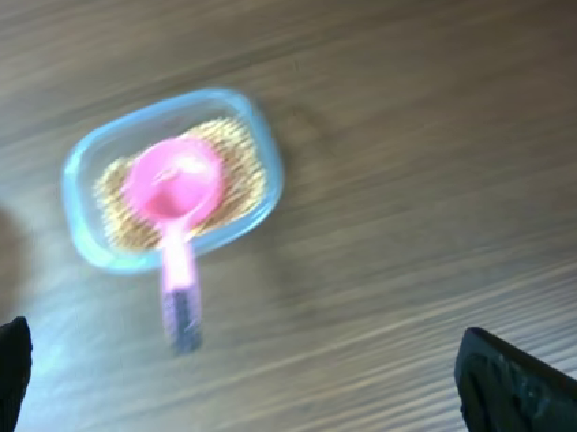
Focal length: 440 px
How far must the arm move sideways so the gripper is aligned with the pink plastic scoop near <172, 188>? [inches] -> left 2.4
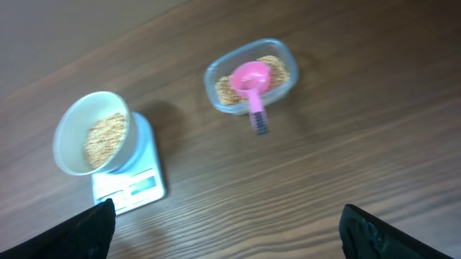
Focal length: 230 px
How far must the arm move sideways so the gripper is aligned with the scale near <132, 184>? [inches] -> left 7.8
